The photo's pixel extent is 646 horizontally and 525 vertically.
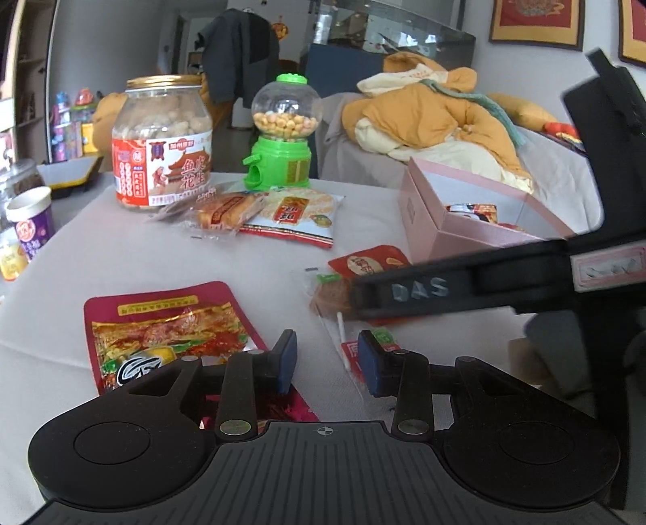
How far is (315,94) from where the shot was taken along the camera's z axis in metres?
0.32

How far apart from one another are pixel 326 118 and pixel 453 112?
0.59 meters

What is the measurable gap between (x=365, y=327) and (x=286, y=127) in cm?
23.9

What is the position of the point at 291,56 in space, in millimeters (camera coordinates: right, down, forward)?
(-471, -3003, 3552)

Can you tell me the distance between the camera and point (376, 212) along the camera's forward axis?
1.138ft

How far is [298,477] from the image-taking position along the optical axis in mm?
47

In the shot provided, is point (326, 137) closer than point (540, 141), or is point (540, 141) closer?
point (540, 141)

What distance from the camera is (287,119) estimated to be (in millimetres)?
305

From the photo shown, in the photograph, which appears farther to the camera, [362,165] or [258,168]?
[362,165]

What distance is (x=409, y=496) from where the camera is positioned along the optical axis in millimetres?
41

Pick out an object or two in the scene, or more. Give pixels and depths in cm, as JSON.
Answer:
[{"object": "jar", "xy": [162, 141], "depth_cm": 23.5}, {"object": "bag", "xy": [162, 327], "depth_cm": 14.5}, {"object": "dispenser", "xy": [283, 137], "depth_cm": 32.3}]

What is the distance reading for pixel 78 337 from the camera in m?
0.13

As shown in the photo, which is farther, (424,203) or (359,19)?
(359,19)

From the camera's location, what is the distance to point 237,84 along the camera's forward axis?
43.48 inches

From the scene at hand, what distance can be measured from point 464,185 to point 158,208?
1.228 feet

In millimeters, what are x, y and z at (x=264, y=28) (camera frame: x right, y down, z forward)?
(-276, -1090, 1043)

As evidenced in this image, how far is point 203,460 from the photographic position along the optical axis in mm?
49

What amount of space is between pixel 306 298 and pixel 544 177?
1072 mm
